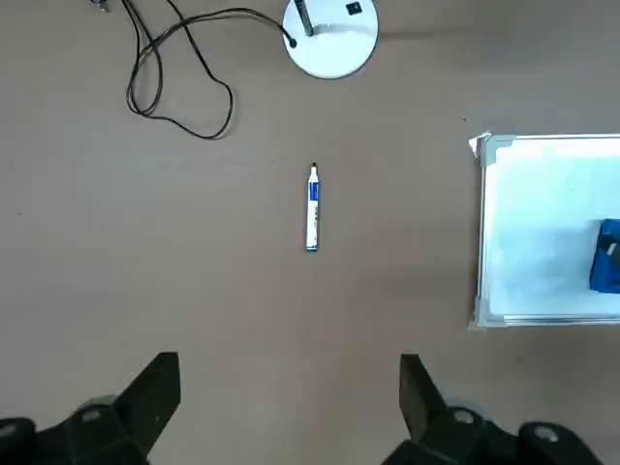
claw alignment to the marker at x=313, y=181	Right 0.4 cm / up 8.3 cm.
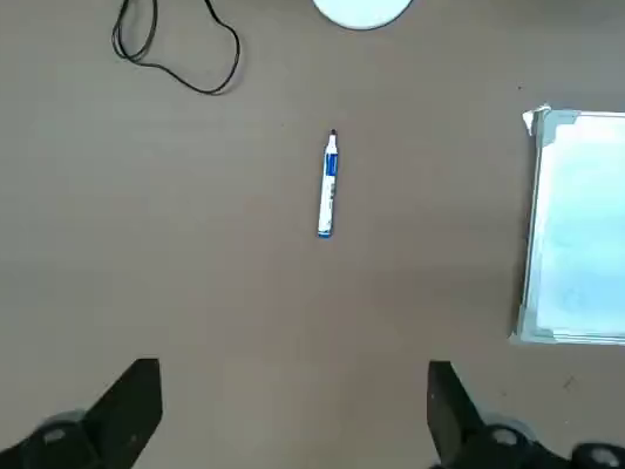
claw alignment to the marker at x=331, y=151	Right 1.4 cm / up 8.3 cm.
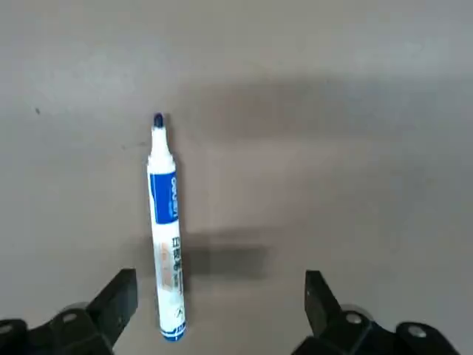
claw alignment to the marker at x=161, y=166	Left 3.2 cm / up 5.9 cm.
